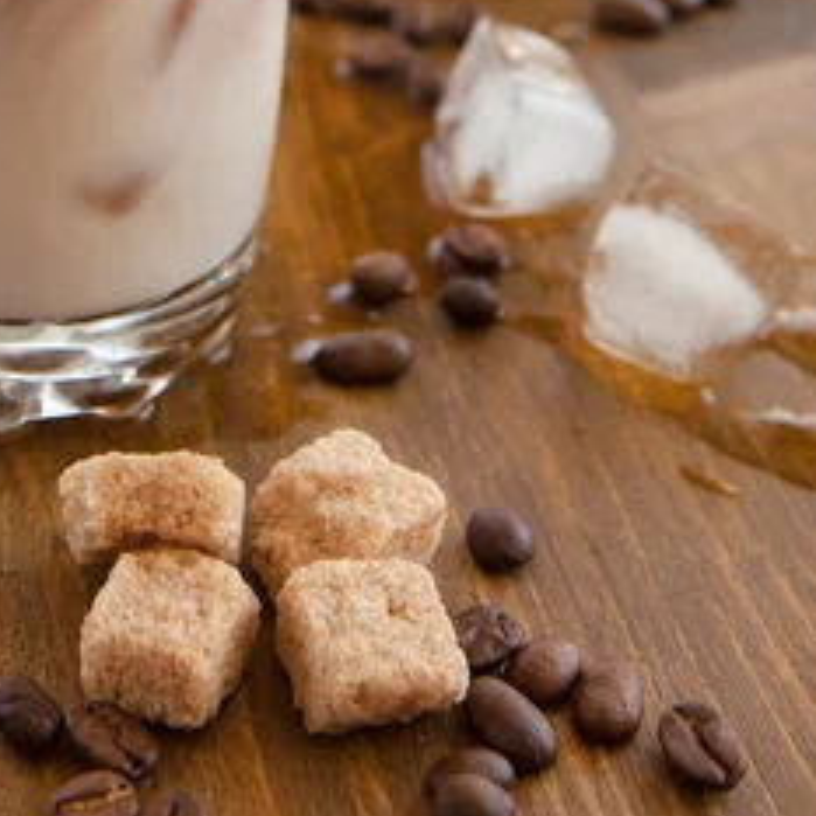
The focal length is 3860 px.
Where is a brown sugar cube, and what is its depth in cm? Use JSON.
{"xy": [341, 509], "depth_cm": 46.2}
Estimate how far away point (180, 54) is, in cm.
47.8
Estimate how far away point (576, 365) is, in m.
0.506
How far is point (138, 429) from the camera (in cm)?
49.3
